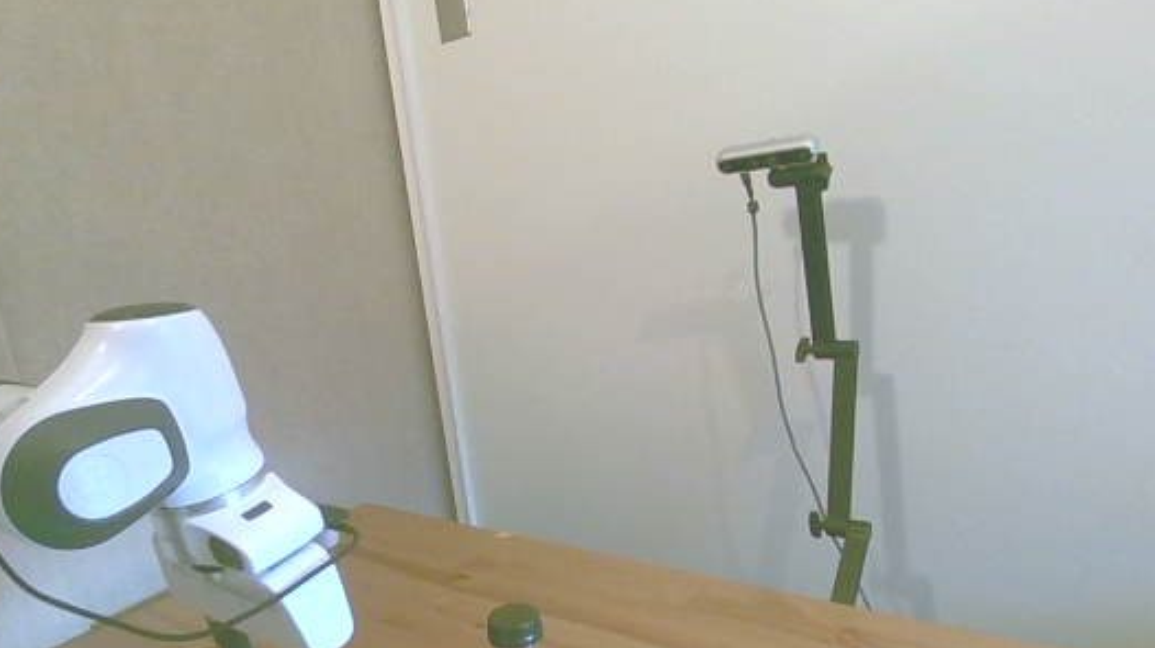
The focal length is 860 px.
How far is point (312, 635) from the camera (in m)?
0.58
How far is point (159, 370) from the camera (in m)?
0.55
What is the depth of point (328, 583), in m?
0.59
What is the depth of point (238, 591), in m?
0.62
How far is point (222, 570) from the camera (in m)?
0.61
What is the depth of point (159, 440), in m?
0.53
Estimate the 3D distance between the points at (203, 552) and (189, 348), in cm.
13.9
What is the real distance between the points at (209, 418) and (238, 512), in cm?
6.8
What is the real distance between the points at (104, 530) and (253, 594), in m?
0.13
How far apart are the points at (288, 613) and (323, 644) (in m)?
0.03
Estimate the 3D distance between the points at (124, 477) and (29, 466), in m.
0.05
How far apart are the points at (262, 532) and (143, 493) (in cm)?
8.1
